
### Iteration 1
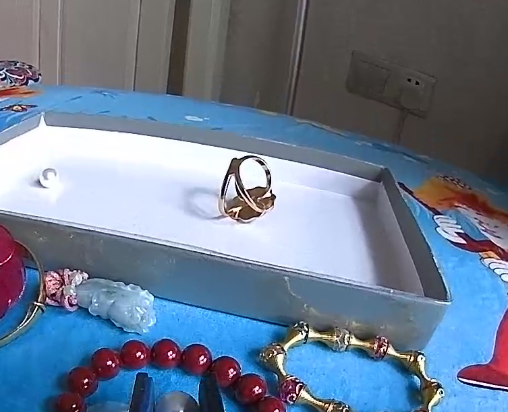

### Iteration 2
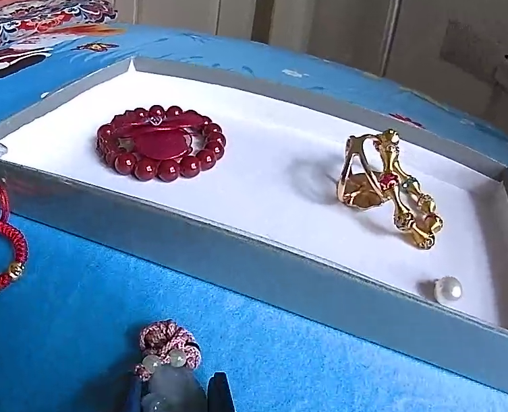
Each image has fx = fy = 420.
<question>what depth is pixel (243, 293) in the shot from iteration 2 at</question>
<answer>161 mm or so.</answer>
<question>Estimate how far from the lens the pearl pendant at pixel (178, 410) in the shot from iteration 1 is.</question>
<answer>It's 104 mm away.</answer>
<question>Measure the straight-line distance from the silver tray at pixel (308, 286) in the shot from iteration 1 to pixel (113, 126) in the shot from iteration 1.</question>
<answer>approx 230 mm</answer>
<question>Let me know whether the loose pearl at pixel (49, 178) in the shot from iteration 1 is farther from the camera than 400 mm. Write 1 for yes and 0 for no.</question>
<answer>0</answer>
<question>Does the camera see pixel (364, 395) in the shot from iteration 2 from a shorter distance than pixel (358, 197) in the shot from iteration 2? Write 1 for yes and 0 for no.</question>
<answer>1</answer>
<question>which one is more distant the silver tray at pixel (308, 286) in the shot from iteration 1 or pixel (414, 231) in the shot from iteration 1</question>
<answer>Pixel (414, 231) in the shot from iteration 1 is the more distant one.</answer>
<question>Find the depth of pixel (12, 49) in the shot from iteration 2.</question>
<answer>402 mm from the camera.</answer>
